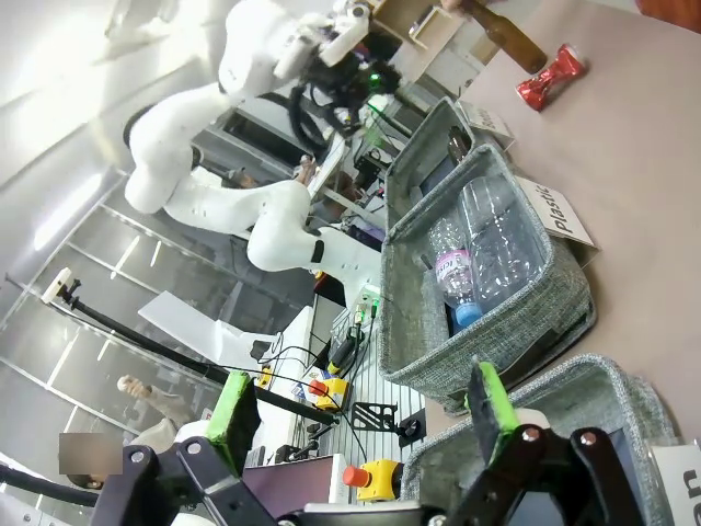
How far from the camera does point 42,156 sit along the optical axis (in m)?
2.50

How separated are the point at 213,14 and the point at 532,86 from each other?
14.326ft

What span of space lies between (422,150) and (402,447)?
0.62 meters

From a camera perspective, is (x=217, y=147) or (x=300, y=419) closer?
(x=300, y=419)

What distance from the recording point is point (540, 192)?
409mm

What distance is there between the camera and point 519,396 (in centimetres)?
26.9

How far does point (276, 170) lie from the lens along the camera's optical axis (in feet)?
16.44

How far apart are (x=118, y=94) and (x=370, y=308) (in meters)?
3.50

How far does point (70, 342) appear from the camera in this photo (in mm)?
2854

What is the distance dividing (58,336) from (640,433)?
3.81m

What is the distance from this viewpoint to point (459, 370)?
366 mm

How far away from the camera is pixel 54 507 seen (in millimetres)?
1893

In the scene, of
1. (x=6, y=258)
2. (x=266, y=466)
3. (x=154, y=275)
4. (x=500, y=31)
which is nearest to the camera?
(x=500, y=31)

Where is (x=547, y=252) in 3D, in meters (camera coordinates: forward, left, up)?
(0.307, -0.165, 0.015)

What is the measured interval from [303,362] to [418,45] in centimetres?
197.0

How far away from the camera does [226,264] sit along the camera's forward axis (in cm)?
434.3

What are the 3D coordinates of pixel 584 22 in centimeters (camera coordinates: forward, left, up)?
(52.3, -41.6, 44.1)

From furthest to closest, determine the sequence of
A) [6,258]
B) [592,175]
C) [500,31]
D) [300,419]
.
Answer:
[6,258] → [300,419] → [500,31] → [592,175]

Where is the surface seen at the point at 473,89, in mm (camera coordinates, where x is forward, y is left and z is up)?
(829, -286, 420)

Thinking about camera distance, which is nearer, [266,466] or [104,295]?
[266,466]

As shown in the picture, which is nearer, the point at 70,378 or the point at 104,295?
the point at 70,378

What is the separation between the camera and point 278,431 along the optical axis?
1.04 m

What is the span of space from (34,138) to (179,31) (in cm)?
185.3
